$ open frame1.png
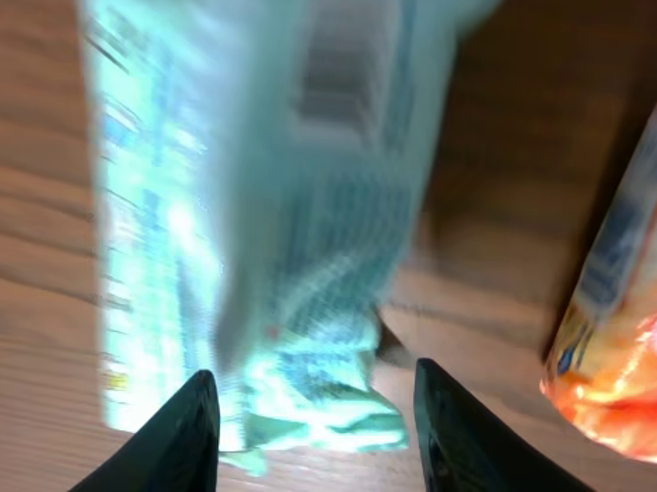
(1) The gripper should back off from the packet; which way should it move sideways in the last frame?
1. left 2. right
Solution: 1
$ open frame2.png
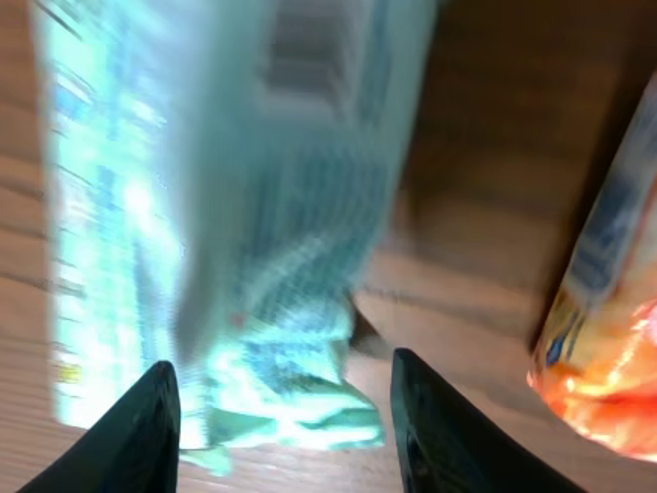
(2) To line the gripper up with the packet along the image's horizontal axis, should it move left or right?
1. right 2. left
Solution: 1
